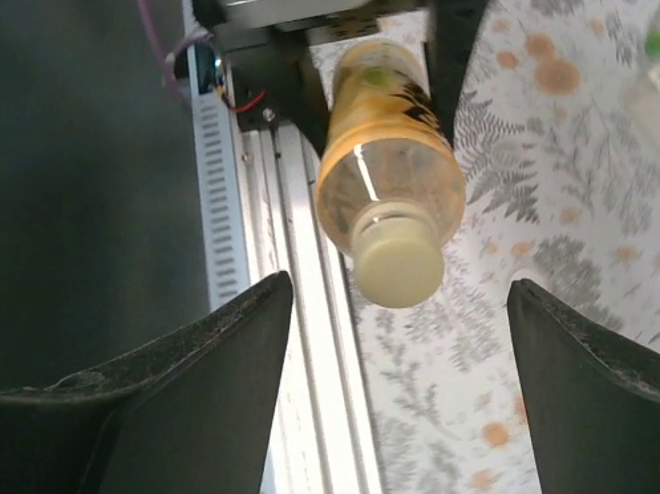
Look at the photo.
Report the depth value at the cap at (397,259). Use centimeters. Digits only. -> 16.6
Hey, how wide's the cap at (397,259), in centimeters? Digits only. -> 2.9
